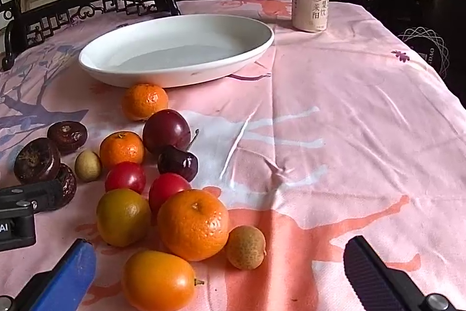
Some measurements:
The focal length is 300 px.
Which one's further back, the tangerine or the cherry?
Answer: The cherry
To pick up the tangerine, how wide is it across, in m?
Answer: 0.040 m
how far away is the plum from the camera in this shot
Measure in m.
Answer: 0.228 m
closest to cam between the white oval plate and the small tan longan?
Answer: The small tan longan
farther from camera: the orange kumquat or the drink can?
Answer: The drink can
